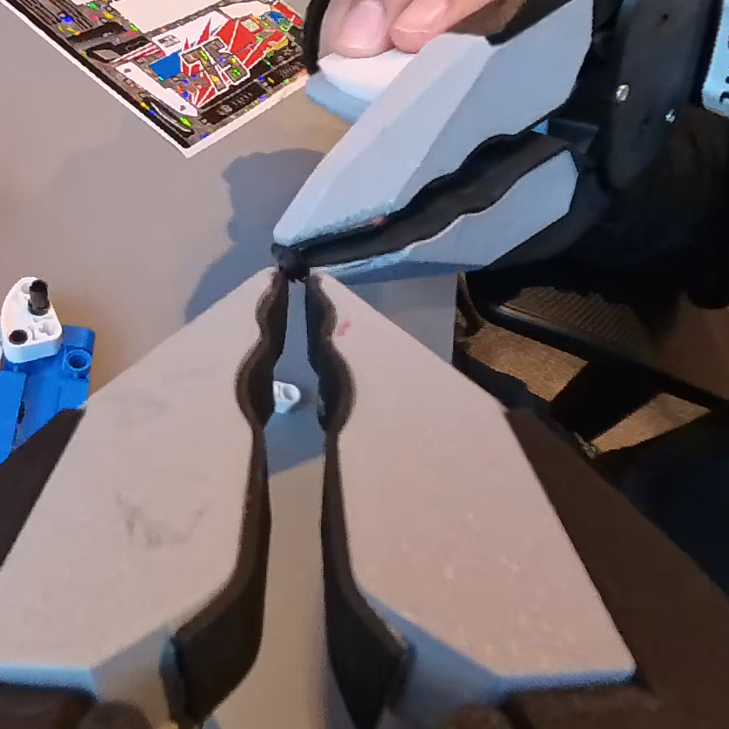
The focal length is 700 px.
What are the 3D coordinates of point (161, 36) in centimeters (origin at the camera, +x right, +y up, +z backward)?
(-9.6, 15.5, -31.8)

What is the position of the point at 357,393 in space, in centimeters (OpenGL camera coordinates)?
(-0.1, -0.4, -9.9)

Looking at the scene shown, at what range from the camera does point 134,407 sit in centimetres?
9.3

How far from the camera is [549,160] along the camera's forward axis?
0.191 metres

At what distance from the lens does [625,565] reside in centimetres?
7.8

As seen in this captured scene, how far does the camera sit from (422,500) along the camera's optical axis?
83mm

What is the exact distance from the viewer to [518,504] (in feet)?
0.275

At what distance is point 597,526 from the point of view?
8.2 cm

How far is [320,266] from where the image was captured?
6.06 inches

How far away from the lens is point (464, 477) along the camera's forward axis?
87mm

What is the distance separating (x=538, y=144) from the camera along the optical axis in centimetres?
19.3
